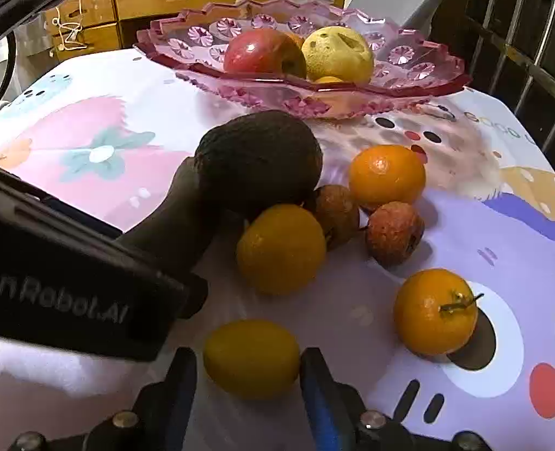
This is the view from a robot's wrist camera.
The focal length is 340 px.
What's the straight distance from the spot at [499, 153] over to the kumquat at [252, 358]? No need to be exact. around 31 cm
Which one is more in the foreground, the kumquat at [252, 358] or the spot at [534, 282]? the kumquat at [252, 358]
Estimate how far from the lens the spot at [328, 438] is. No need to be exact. around 7 cm
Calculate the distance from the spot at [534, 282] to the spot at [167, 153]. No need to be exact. around 27 cm
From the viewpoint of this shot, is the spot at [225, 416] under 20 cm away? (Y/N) Y
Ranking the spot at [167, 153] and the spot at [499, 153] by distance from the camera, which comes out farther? the spot at [499, 153]
